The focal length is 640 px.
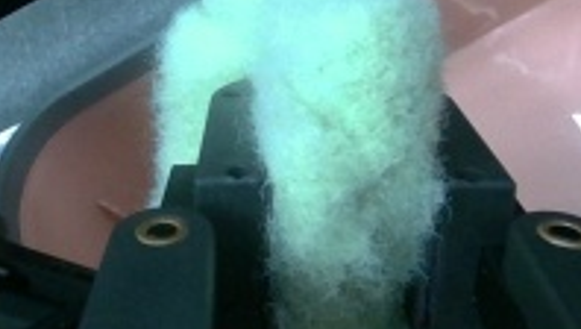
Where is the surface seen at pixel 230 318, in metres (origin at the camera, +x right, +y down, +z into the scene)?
(-0.008, 0.019, 0.083)

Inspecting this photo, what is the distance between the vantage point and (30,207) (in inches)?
8.64

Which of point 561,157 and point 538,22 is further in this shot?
point 538,22

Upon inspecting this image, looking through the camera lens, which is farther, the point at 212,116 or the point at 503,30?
the point at 503,30

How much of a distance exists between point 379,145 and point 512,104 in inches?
7.89

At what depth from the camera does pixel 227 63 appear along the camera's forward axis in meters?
0.087

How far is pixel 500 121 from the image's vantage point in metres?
0.256

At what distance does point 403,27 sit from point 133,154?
0.192 meters

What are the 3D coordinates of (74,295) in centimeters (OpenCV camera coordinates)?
(-3.3, 2.0, 9.8)

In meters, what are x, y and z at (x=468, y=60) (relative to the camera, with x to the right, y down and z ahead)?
(0.076, -0.045, 0.273)

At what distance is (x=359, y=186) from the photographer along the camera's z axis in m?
0.076

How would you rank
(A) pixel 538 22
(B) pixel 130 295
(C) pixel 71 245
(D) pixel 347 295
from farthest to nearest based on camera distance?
1. (A) pixel 538 22
2. (C) pixel 71 245
3. (D) pixel 347 295
4. (B) pixel 130 295

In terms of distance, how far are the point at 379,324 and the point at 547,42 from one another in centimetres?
21.5

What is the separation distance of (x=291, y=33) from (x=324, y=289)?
0.104 ft

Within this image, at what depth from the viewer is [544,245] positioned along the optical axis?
70mm

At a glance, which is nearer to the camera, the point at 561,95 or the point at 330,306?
the point at 330,306

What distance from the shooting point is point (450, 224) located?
78 mm

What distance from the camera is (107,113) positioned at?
23.2cm

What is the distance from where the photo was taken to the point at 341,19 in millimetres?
72

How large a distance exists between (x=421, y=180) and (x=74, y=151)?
0.600ft

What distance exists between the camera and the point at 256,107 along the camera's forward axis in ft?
0.266

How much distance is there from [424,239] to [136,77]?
0.167 m

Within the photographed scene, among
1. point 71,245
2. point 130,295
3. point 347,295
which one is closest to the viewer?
point 130,295
